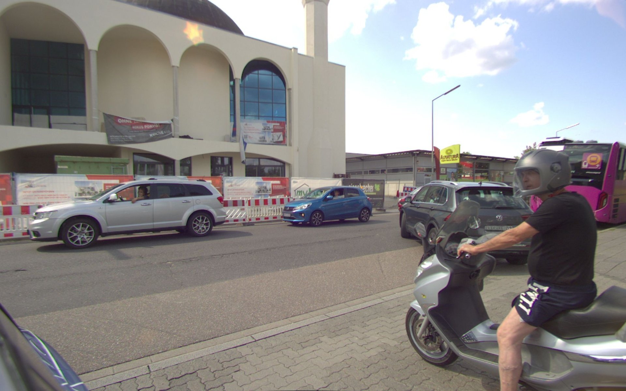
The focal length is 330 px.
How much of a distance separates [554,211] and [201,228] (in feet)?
29.2

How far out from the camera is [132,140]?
61.8 ft

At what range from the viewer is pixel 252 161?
24.9 m

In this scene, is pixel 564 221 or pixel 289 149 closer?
pixel 564 221

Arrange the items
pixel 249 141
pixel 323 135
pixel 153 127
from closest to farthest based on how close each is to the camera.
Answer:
1. pixel 153 127
2. pixel 249 141
3. pixel 323 135

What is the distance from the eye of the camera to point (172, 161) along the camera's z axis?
2033 cm

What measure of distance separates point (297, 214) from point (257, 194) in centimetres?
442

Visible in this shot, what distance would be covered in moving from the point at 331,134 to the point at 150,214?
21.0 metres

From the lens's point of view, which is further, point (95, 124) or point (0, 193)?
point (95, 124)

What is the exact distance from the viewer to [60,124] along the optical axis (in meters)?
21.5

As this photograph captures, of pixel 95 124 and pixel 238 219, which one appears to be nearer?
pixel 238 219

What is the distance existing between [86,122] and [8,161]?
4791 mm

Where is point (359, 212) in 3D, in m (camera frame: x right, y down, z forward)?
(2.03, 0.72, 12.94)

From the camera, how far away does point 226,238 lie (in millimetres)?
9405

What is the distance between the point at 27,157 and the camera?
2592cm

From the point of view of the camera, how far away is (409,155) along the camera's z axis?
33810mm

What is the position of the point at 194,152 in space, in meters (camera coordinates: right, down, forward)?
(-7.29, -2.63, 20.90)

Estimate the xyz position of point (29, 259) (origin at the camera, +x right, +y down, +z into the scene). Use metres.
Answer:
(-6.42, 1.47, 7.49)

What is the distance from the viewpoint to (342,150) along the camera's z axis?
1125 inches

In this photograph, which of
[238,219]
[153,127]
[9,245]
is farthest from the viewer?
[153,127]

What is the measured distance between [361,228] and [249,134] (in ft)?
52.1

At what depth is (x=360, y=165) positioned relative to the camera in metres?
40.1

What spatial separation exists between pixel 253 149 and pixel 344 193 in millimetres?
12075
